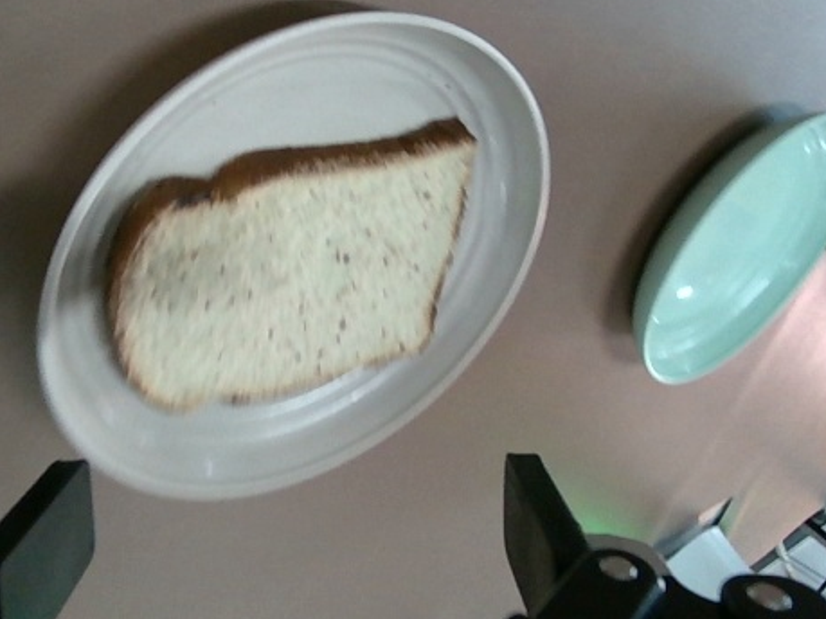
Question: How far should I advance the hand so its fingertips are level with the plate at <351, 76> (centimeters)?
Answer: 7 centimeters

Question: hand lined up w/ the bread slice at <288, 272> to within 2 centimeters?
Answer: no

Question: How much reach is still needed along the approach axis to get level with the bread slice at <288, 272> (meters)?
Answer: 0.09 meters

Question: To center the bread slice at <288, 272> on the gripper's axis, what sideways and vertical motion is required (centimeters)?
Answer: 1 centimeter to the left, 3 centimeters up

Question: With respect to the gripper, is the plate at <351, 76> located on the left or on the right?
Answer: right

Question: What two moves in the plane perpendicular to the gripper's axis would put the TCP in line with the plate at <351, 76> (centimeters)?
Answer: 1 centimeter right and 10 centimeters up

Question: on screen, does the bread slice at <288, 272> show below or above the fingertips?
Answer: above

